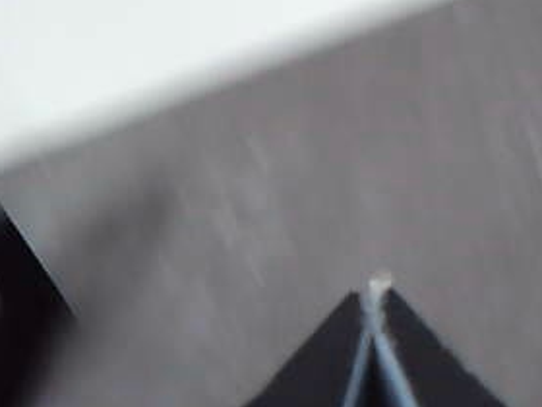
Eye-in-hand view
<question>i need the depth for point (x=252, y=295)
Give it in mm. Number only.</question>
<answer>489</answer>
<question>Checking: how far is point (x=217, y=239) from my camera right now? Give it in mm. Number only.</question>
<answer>556</answer>
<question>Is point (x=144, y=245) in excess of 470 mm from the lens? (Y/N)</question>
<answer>Y</answer>
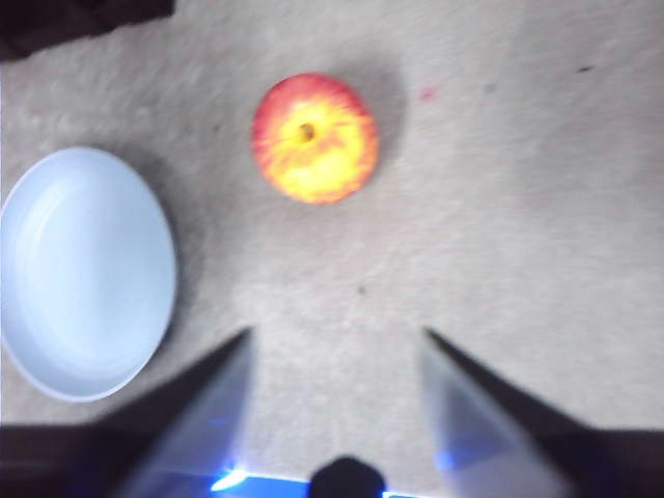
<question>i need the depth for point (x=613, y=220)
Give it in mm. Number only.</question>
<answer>260</answer>
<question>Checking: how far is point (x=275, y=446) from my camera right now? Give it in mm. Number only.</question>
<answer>335</answer>
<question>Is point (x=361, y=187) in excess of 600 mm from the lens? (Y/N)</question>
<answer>N</answer>
